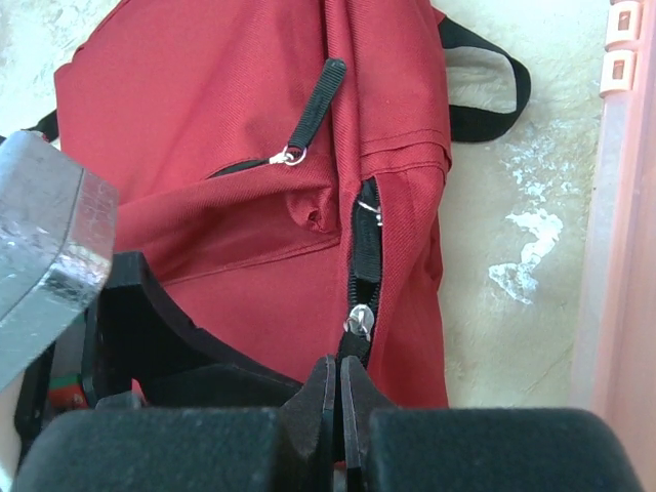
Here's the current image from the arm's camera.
depth reading for the surface at x=139, y=162: 0.288 m
the surface at x=325, y=249 depth estimate: 0.237 m
the student bag at pixel x=211, y=123 depth value: 0.251 m
